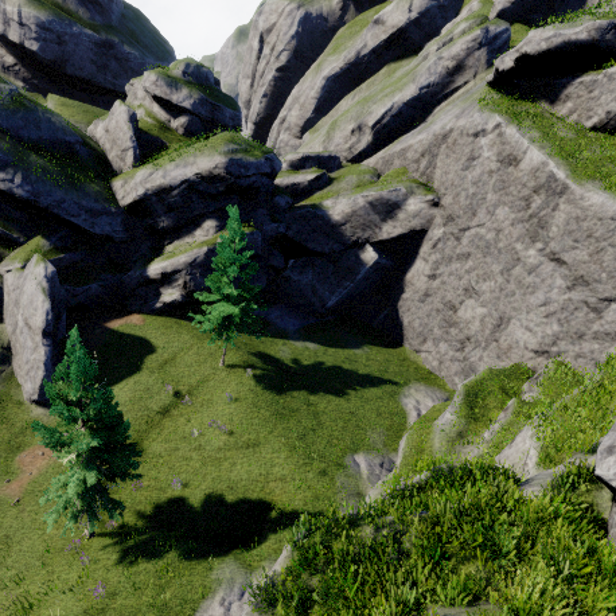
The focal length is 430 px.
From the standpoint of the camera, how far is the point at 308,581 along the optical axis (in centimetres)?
999

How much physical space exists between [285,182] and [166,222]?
11.1 m

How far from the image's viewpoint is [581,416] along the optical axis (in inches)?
677

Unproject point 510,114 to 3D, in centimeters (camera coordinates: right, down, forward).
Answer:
(1298, -1232, 3039)

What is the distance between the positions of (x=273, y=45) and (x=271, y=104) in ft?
23.7

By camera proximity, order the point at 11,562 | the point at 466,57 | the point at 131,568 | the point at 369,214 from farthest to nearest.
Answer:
the point at 466,57, the point at 369,214, the point at 11,562, the point at 131,568

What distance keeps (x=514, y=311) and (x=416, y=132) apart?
18.6 metres

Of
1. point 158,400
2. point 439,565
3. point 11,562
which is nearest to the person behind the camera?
point 439,565

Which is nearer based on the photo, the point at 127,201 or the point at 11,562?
the point at 11,562

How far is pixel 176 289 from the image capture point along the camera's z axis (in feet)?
106

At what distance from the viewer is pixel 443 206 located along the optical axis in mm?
33868

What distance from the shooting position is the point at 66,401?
50.2 ft

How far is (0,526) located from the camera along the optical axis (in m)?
19.3

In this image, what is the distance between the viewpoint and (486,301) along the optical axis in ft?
97.7

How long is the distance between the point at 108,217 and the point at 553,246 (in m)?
29.0

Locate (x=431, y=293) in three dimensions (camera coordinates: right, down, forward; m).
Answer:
(9.65, -0.93, 35.31)

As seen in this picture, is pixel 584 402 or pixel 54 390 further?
pixel 584 402

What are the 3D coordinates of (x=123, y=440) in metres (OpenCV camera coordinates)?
(-7.40, 5.31, 16.23)

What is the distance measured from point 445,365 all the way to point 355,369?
6.81 m

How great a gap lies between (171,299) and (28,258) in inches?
398

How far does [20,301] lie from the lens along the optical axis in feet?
88.1

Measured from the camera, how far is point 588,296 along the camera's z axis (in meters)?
24.0
